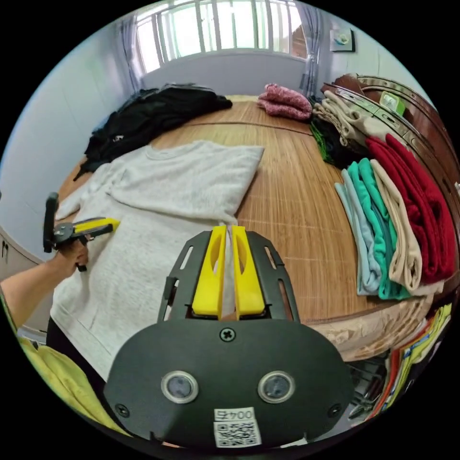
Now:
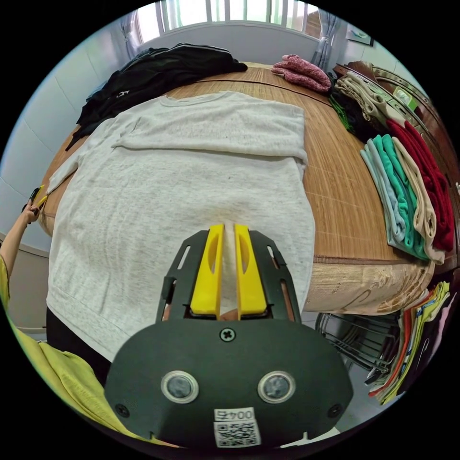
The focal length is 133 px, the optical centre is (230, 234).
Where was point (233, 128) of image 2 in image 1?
[188, 187]
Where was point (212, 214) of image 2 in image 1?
[155, 273]
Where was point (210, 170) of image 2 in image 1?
[160, 232]
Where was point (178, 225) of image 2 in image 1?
[134, 277]
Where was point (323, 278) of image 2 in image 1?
hidden
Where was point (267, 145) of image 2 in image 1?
[207, 208]
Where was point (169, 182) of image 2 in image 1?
[133, 240]
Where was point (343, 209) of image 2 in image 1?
[286, 266]
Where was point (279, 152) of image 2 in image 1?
[215, 215]
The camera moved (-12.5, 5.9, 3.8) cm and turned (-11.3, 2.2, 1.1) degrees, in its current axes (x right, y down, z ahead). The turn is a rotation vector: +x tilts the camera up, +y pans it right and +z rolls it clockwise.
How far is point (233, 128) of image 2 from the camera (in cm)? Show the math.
Match in image 1: (188, 187)
Lens distortion: too large to triangulate
Depth by eye ≈ 23.8 cm
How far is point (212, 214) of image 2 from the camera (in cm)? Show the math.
Match in image 1: (155, 273)
Lens distortion: too large to triangulate
Depth by eye ≈ 18.8 cm
